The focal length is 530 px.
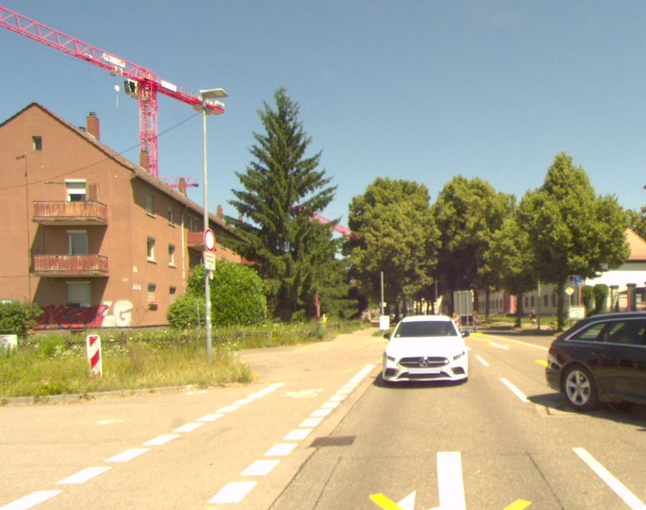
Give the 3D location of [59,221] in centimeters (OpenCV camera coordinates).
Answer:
(-1298, -146, 3103)

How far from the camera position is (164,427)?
8.87m

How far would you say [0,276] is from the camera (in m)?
32.0

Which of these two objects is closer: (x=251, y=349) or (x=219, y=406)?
(x=219, y=406)

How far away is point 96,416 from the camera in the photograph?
33.8 feet

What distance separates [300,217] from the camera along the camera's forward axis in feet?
135

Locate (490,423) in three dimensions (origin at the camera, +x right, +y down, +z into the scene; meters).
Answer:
(2.41, 2.40, 7.05)

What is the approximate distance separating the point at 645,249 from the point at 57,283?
57753 mm

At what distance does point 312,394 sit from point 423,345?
8.37ft

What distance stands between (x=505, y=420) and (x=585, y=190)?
25868 mm

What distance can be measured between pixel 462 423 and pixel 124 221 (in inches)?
1091

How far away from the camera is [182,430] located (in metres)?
8.37

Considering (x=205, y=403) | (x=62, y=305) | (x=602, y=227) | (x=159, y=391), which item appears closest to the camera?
(x=205, y=403)

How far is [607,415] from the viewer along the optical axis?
627 centimetres

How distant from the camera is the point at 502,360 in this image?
1564 cm

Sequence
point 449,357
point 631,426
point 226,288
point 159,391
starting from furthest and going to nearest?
point 226,288, point 159,391, point 449,357, point 631,426

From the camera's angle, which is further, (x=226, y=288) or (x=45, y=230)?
(x=226, y=288)

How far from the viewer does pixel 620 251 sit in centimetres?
2843

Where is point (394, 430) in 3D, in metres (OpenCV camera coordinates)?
(1.04, 2.47, 7.20)

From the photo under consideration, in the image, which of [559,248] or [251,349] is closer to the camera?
[251,349]

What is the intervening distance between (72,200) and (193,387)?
72.1 ft

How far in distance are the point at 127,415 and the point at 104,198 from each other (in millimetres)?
24282

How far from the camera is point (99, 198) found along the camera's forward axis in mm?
32431
